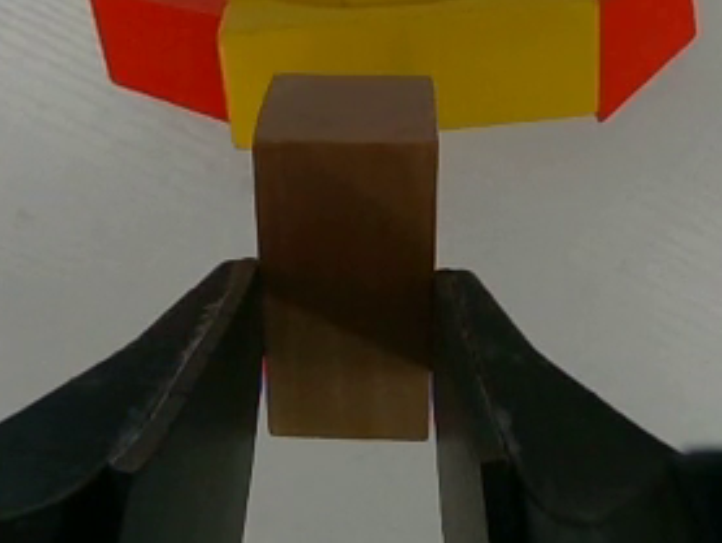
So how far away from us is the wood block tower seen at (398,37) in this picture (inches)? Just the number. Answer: 7.8
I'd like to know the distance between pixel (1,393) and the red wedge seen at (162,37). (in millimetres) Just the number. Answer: 123
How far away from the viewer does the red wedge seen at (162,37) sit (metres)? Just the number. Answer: 0.231
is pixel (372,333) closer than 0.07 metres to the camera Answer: No.
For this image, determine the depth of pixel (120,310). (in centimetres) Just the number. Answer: 28.3
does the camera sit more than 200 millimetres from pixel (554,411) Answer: No.
